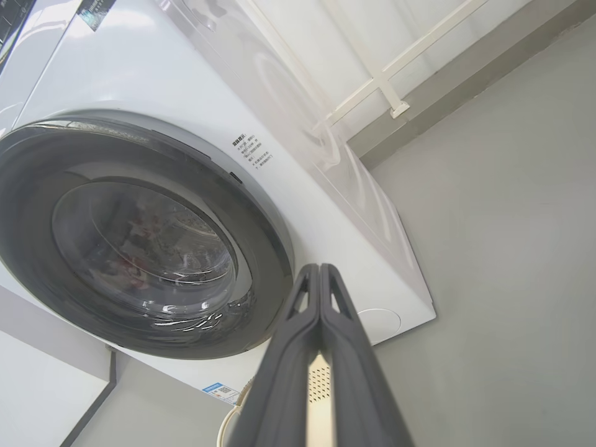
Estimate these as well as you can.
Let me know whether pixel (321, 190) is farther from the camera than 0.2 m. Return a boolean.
true
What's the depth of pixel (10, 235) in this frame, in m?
about 0.443 m
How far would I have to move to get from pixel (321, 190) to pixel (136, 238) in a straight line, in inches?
about 13.2 in
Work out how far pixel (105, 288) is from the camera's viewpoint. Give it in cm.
about 55.0 cm
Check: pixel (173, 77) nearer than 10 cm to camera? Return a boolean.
false
